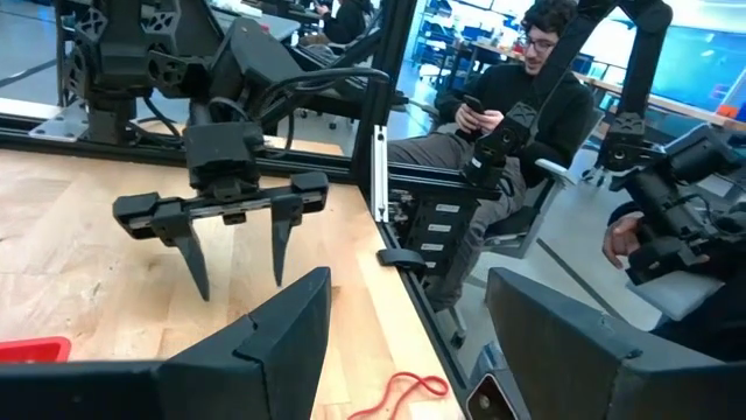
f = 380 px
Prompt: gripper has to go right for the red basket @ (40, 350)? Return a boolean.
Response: False

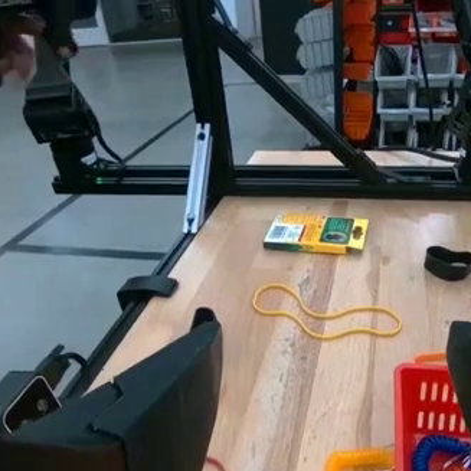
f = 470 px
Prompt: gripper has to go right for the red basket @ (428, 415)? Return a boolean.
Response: True

